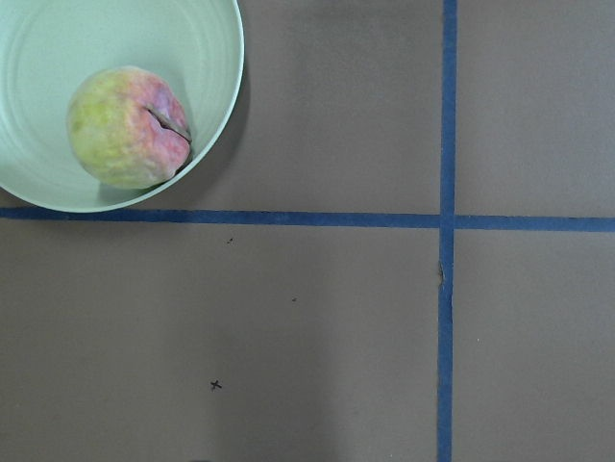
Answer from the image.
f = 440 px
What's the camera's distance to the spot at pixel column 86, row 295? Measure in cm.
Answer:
34.0 cm
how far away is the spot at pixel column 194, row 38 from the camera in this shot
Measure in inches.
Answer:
13.3 in
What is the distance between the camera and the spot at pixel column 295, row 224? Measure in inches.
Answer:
13.0 in
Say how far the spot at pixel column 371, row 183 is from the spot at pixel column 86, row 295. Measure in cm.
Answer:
23.2 cm
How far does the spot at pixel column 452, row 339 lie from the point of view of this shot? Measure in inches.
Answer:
12.5 in
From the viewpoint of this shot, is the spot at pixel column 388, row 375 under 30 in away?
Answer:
Yes
